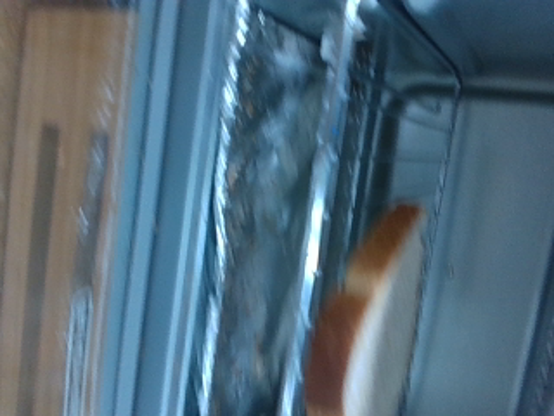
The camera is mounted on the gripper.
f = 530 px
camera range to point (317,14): 22.1 cm
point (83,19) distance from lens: 18.8 cm
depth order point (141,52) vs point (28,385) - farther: Point (28,385)
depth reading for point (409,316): 24.5 cm
